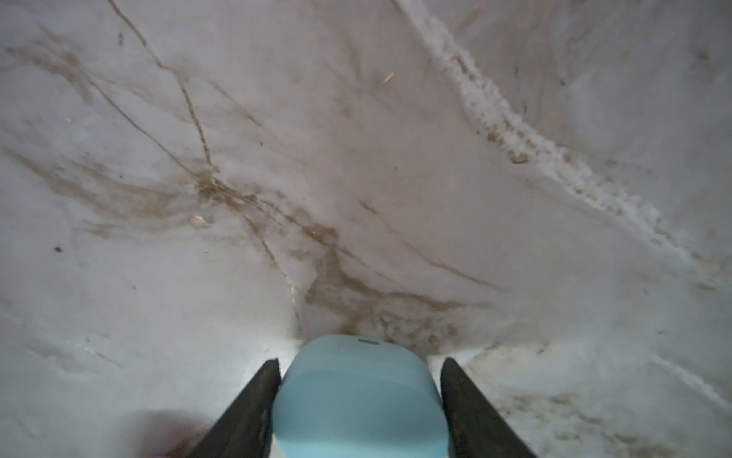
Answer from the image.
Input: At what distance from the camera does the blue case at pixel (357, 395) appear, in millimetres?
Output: 82 millimeters
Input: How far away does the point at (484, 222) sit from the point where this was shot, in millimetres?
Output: 94 millimeters
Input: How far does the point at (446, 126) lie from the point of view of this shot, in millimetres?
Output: 89 millimeters
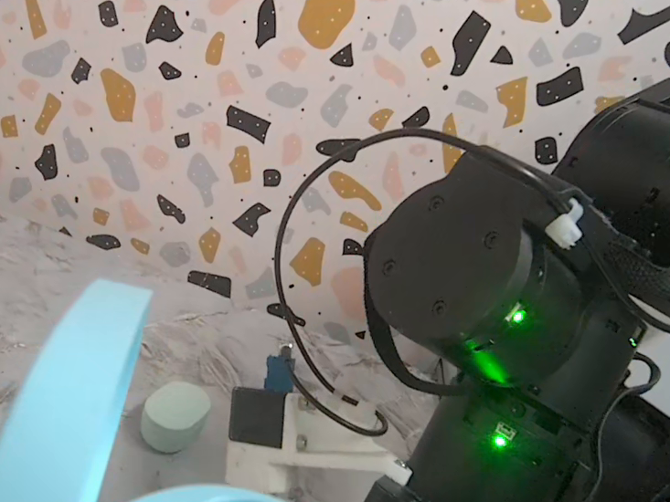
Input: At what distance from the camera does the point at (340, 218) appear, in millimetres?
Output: 729 millimeters
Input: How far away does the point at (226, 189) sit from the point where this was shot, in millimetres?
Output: 726 millimeters
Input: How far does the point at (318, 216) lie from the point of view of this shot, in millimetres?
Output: 730 millimeters
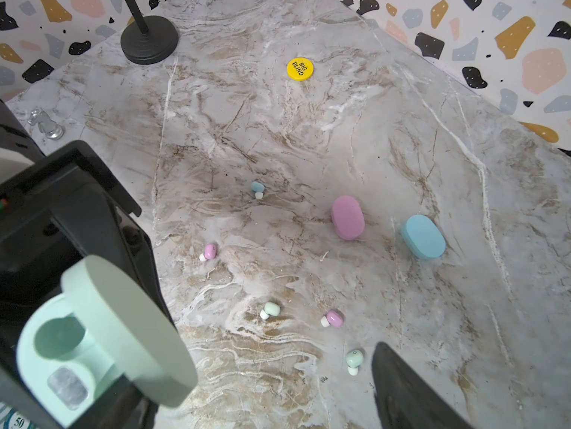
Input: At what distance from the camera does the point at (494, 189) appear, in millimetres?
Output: 408 millimeters
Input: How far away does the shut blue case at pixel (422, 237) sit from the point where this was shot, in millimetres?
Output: 357 millimeters
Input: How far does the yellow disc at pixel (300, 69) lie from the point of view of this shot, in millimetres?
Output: 479 millimeters
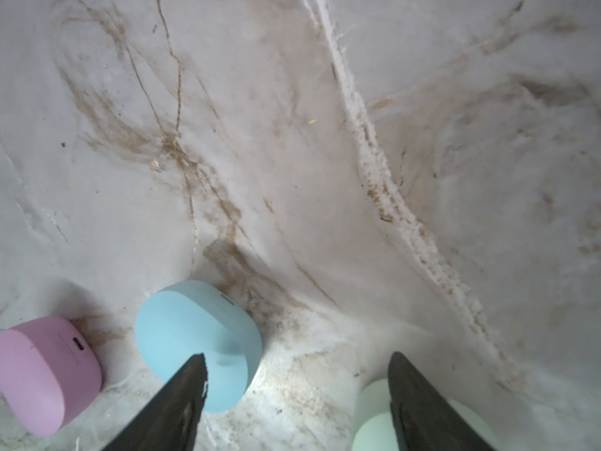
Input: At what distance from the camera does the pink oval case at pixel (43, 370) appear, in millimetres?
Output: 131 millimeters
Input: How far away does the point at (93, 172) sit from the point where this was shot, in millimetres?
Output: 144 millimeters
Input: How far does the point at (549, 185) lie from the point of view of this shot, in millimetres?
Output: 98 millimeters
